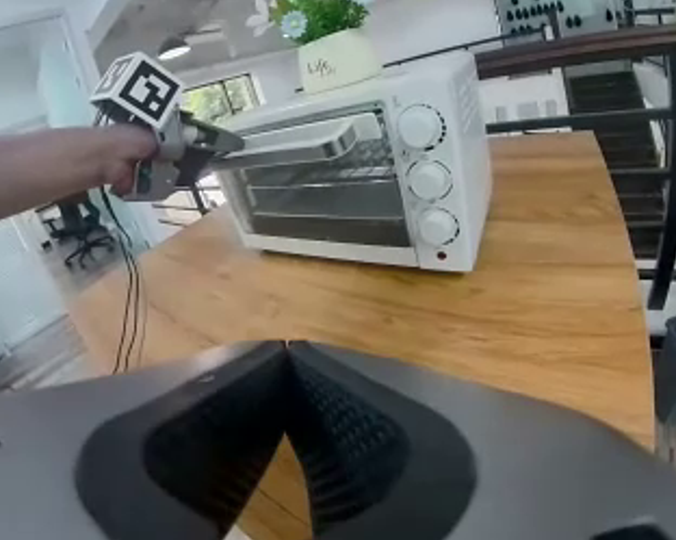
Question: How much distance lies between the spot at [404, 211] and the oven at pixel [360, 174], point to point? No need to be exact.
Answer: I get 77 millimeters.

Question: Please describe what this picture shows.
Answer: A person's hand holds a gripper device bearing a marked cube at the door of a white toaster oven on a wooden table, with a potted plant on top of the oven and gripper jaws in the foreground.

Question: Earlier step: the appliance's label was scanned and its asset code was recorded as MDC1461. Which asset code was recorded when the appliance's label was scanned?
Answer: The recorded asset code was MDC1461.

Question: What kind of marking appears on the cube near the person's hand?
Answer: A black-and-white square fiducial pattern

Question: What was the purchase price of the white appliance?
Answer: This cannot be determined from the photo.

